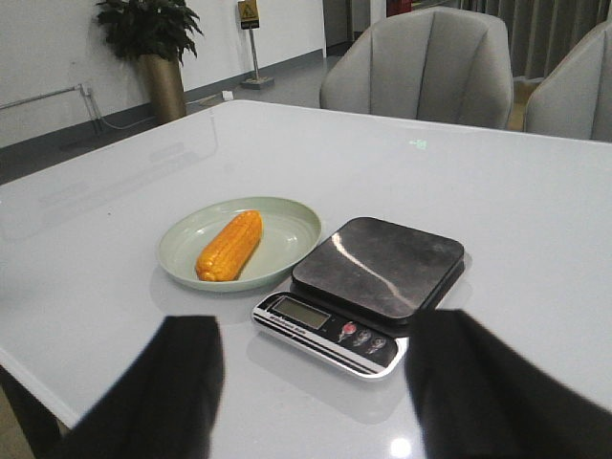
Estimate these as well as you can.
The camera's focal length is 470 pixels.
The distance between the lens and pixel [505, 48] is 107.6 cm.
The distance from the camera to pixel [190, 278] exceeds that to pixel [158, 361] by 39.8 cm.
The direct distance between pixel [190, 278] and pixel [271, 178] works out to 32.2 cm.
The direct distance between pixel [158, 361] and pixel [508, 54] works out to 116.8 cm.
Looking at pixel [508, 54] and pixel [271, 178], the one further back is pixel [508, 54].
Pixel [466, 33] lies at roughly 113.7 cm from the camera.
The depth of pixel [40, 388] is 42.2 cm.
